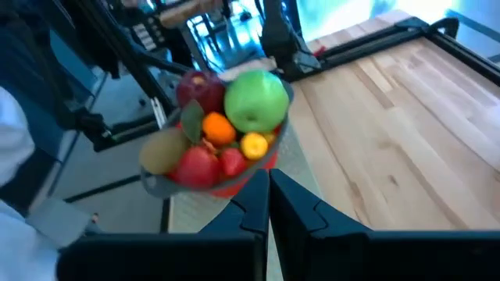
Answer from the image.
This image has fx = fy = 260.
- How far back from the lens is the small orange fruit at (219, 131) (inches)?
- 11.8in
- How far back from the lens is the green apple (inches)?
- 11.3in
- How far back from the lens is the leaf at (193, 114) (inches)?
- 12.1in
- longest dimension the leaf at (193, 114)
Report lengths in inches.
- 1.9in
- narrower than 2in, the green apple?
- no
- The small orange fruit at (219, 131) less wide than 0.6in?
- no
